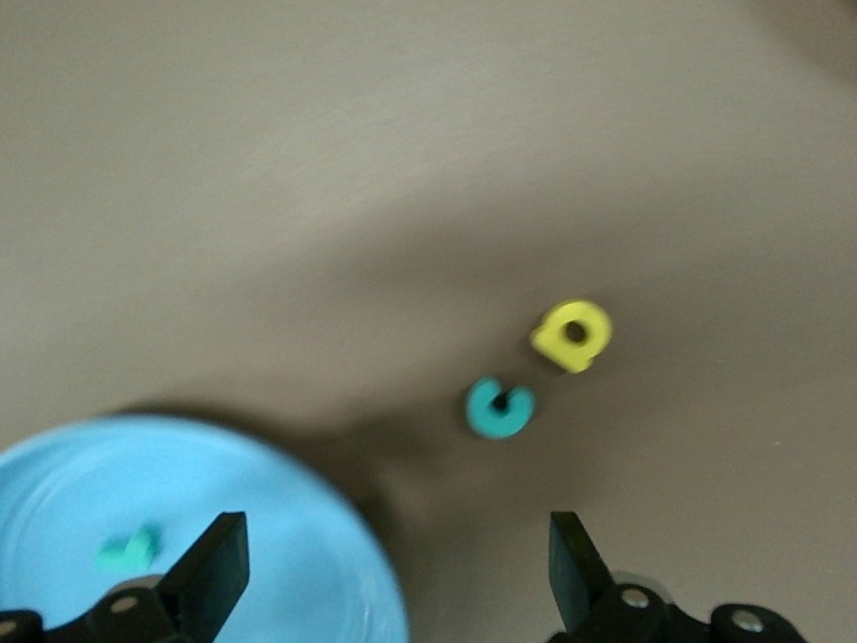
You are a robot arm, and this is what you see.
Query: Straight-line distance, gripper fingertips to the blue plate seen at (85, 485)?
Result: Something like 14.3 cm.
